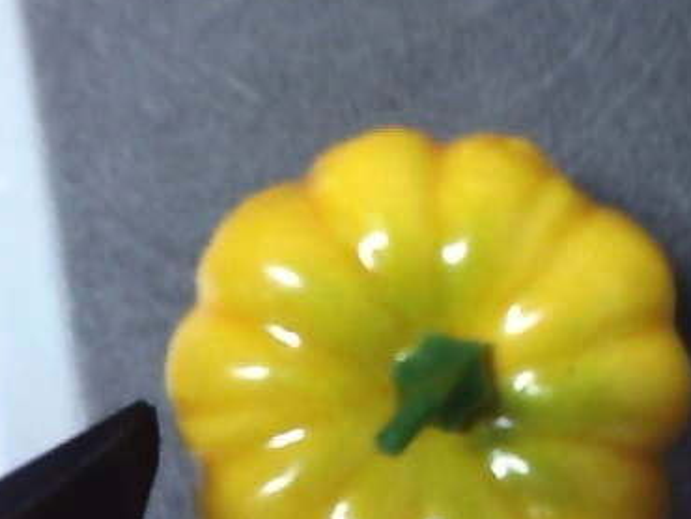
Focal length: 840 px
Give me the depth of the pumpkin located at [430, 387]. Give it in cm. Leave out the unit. 10.9
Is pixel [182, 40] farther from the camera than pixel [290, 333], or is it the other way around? pixel [182, 40]
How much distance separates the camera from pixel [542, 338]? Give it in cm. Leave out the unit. 11.4
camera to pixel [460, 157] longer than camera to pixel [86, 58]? No
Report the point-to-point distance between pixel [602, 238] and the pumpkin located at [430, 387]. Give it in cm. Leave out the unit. 3.3
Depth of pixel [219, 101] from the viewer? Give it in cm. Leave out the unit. 18.0
